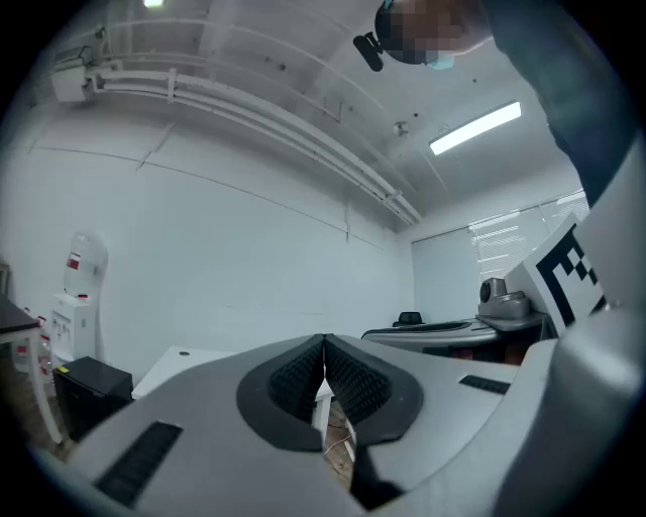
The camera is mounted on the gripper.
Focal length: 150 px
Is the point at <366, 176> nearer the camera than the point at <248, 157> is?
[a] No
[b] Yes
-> a
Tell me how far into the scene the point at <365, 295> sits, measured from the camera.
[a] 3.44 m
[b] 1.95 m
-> b
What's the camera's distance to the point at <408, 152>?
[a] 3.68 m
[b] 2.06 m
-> b
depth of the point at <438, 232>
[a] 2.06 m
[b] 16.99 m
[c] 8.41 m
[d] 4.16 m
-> a
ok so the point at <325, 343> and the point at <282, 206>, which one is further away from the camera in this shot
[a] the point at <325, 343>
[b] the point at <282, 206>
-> b
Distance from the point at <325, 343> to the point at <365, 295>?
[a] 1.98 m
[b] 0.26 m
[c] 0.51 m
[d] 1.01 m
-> a
